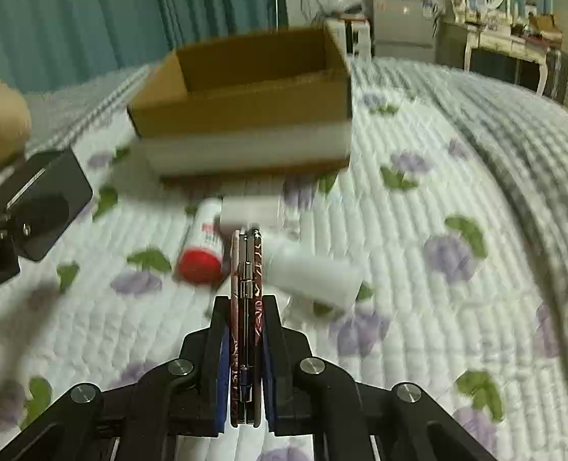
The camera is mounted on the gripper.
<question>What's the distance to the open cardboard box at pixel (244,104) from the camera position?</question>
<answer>26.6 cm</answer>
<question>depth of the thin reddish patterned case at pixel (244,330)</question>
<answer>9.4 cm</answer>
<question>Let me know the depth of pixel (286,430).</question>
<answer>6.2 cm</answer>
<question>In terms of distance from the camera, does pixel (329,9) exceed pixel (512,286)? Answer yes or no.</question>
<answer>yes</answer>
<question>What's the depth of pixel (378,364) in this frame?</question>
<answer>19.1 cm</answer>
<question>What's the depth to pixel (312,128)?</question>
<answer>28.9 cm</answer>
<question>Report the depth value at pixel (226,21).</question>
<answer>196.2 cm</answer>
